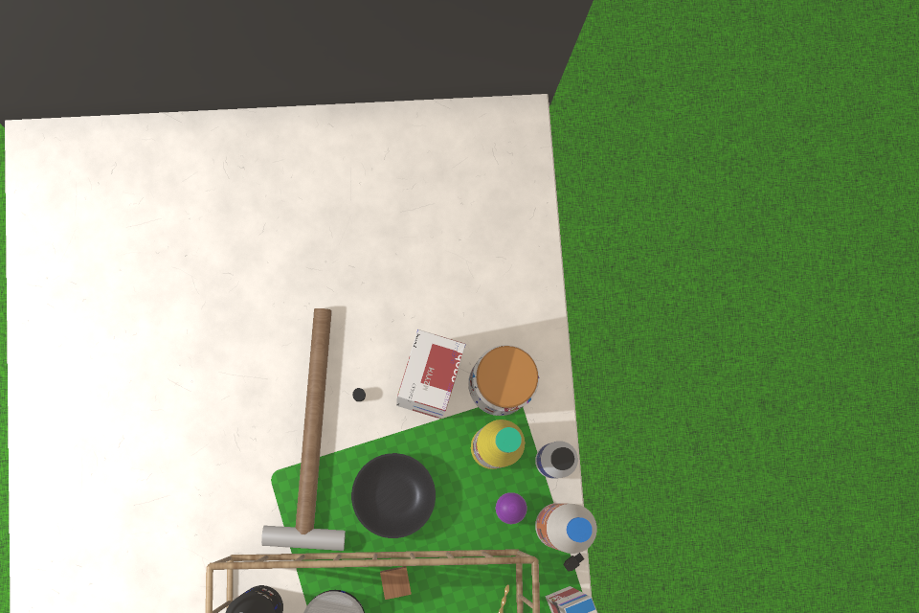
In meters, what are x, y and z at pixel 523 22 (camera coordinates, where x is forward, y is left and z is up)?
(1.436, -0.079, 0.352)

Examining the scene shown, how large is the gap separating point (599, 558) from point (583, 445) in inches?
8.56

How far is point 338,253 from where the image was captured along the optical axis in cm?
165.0

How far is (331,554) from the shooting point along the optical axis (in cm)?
157.4

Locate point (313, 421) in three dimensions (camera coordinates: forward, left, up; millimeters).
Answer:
(1584, 199, -158)

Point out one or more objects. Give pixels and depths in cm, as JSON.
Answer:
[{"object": "jar", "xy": [504, 380], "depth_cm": 151.8}, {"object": "bottle", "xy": [566, 527], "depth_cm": 143.9}]

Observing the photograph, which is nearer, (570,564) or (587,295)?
(570,564)

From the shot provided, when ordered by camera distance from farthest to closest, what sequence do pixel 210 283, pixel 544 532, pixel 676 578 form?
1. pixel 676 578
2. pixel 210 283
3. pixel 544 532

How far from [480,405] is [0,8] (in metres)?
0.78

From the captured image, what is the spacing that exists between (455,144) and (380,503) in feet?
1.72

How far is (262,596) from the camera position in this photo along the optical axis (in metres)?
1.45

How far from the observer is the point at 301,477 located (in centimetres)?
157.6

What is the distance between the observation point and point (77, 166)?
1.65 metres

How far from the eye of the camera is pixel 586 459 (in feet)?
7.41

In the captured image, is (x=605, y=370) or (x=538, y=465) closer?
(x=538, y=465)

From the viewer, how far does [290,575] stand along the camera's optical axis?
157.5 centimetres

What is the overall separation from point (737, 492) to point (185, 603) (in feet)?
3.79

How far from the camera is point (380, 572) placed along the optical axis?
155.9cm
